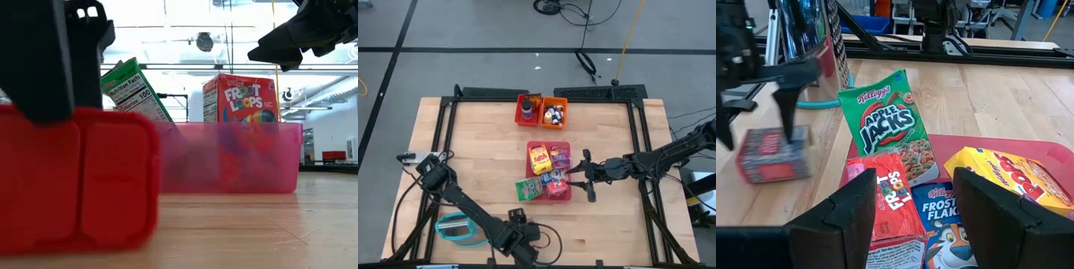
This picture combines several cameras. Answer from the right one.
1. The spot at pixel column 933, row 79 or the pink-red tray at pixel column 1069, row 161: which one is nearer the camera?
The pink-red tray at pixel column 1069, row 161.
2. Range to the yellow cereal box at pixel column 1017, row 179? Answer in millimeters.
Around 233 mm.
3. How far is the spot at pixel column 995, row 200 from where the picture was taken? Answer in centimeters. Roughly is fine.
Around 7 cm.
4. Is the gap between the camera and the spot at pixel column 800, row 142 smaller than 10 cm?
No.
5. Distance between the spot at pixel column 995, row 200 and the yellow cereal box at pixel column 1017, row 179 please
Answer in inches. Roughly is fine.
Around 7 in.
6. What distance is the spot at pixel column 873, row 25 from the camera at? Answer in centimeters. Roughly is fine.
Around 220 cm.
